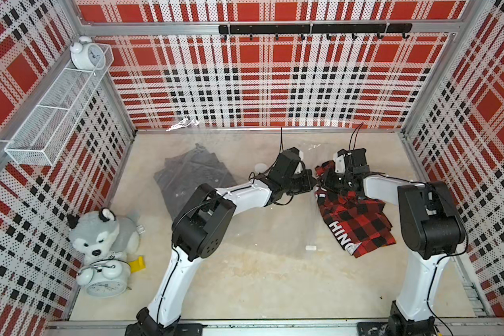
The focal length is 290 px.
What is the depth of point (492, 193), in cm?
83.4
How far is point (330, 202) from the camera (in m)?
0.983
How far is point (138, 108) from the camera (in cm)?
119.1
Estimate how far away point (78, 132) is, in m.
0.926
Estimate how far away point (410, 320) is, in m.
0.637
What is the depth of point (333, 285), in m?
0.844
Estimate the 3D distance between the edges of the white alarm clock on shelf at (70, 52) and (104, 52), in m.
0.090
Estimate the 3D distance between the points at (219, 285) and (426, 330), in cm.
52.9
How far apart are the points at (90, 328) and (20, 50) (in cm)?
72.8
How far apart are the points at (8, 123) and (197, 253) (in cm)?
52.9
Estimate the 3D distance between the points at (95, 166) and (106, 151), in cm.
9.0
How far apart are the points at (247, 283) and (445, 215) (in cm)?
54.9
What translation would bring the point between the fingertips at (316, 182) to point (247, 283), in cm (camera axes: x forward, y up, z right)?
-13.5, -28.2, -22.8
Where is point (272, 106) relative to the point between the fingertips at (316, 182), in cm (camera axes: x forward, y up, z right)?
23.7, 29.9, -13.9
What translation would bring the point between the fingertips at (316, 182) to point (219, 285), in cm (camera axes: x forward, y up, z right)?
-13.4, -28.7, -31.1
